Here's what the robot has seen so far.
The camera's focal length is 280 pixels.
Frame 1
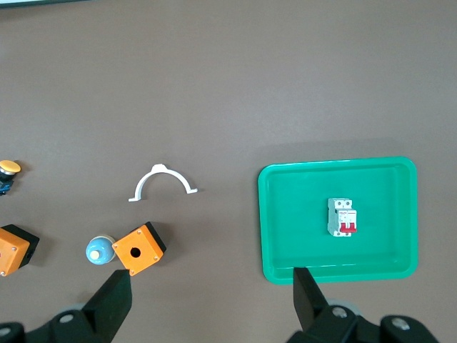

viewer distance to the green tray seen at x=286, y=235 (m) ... 0.620
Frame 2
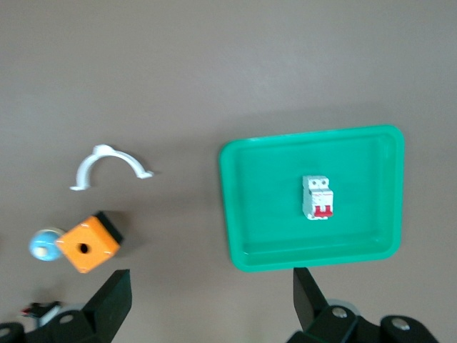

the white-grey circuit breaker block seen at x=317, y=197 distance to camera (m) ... 0.474
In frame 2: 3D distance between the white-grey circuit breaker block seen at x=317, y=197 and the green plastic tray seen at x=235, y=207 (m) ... 0.152
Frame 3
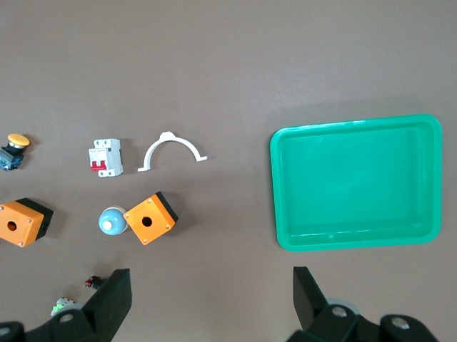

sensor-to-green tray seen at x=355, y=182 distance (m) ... 0.583
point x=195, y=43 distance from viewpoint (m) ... 0.564
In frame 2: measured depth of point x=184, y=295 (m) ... 0.595
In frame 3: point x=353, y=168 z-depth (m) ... 0.579
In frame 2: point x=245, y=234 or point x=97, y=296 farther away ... point x=245, y=234
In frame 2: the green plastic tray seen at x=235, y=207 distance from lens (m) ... 0.533
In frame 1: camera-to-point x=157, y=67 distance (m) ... 0.598
